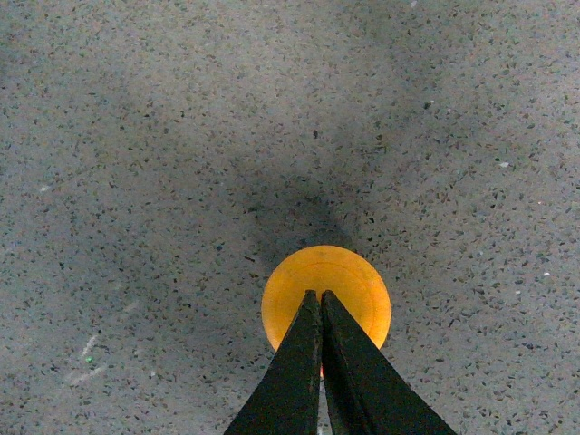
Relative to the camera, point x=32, y=234 sits at a depth of 18.0 cm.
Checking point x=535, y=171 against point x=287, y=396, the farther from the camera turns out to be point x=535, y=171.
The depth at point x=207, y=203 is 17.4 cm.
Taking depth into account, point x=32, y=234 and point x=105, y=236 are 3.9 cm apart.
The distance between the lens and point x=105, y=236 is 17.7 cm.
Point x=52, y=381 has a depth from the camera of 17.1 cm.
Looking through the camera, point x=267, y=303 is about 10.6 cm away.
Straight-line distance, point x=207, y=203 to point x=52, y=381: 11.3 cm.
